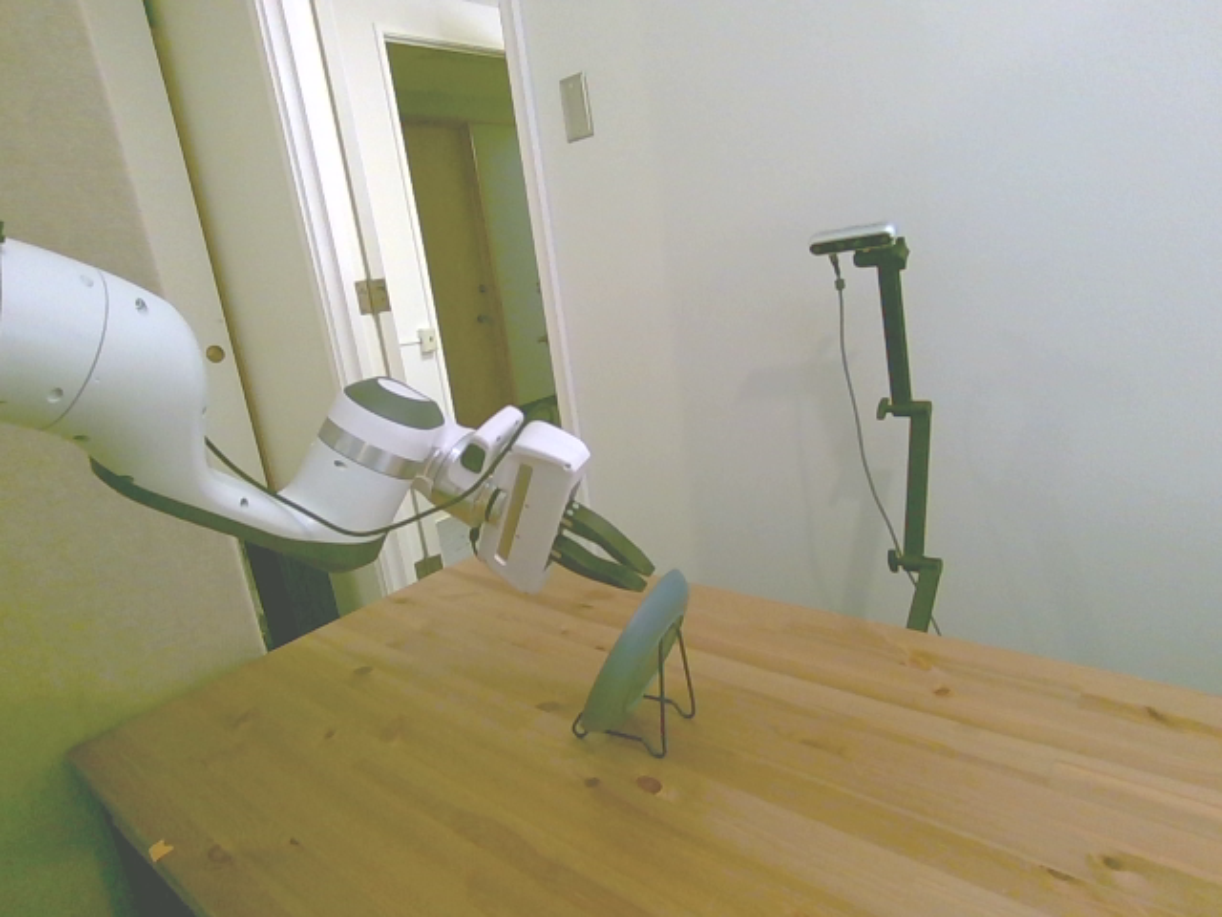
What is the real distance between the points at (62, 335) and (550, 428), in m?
0.377
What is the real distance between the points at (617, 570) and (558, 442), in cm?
14.3
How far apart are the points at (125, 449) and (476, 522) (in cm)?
33.1
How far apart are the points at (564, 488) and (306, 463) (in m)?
0.231
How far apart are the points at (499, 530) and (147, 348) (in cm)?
37.3
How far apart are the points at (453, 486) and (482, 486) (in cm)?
2.9
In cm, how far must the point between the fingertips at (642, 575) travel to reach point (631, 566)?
2.2
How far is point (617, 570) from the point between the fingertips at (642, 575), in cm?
2.5
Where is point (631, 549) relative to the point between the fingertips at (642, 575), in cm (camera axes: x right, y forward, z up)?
-1.1, -0.1, 2.6
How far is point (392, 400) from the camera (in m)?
0.656
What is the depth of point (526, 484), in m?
0.711
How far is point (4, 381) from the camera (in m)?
0.419
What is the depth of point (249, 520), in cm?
59.5
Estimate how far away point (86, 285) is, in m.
0.448
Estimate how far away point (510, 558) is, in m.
0.776
